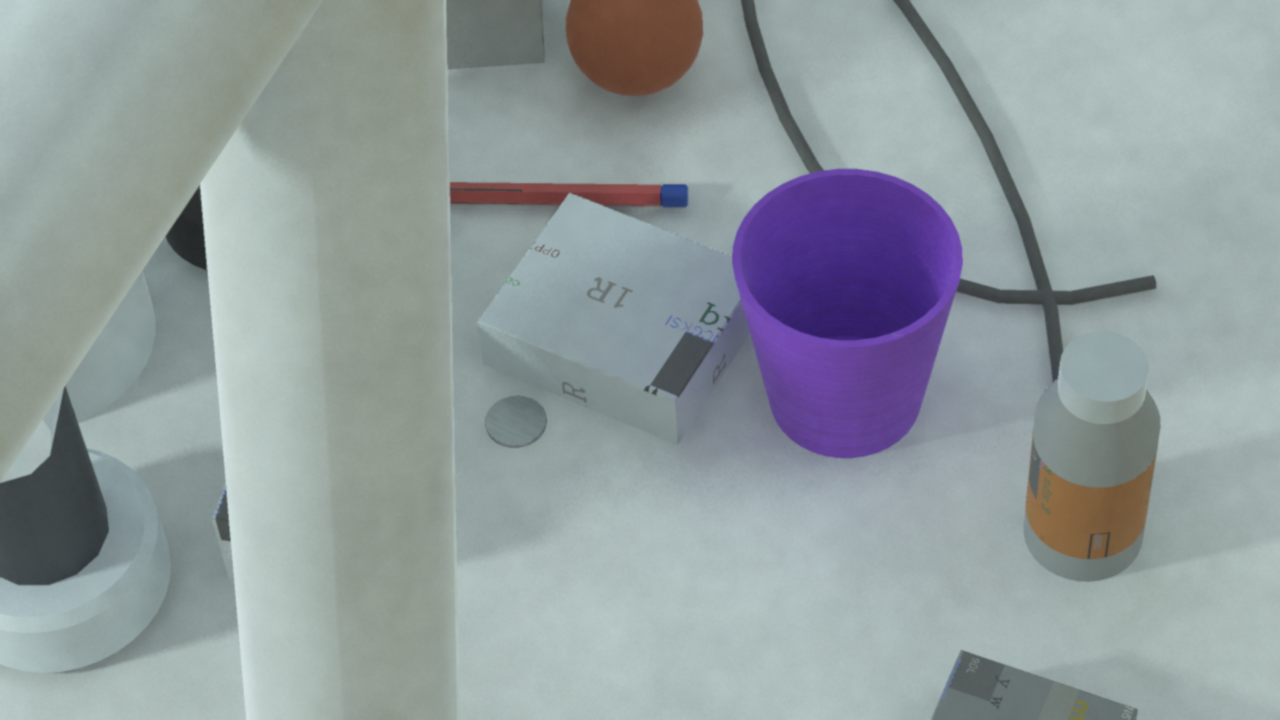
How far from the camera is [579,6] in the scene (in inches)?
47.15

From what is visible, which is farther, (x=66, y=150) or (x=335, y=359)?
(x=335, y=359)

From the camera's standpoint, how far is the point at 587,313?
1125 millimetres

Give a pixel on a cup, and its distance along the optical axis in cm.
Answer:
(846, 287), 112.5 cm

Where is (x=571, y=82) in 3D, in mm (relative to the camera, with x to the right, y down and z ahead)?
(-29, -116, 1236)

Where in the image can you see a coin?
(516, 421)

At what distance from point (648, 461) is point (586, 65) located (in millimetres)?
182

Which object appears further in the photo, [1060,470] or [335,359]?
[1060,470]

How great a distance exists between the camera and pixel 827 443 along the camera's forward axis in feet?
3.623

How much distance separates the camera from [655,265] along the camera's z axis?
1.137 m

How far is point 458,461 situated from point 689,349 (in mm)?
98

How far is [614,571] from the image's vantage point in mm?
1087

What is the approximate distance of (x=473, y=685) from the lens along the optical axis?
41.76 inches

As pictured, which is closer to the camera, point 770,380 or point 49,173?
point 49,173

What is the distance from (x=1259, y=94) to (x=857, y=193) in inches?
8.56

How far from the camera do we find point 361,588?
78.3 cm

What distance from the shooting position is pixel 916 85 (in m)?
1.225

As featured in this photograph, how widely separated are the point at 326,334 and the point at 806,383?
370 millimetres

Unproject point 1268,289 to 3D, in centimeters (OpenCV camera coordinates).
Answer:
(24.5, -2.7, 115.2)
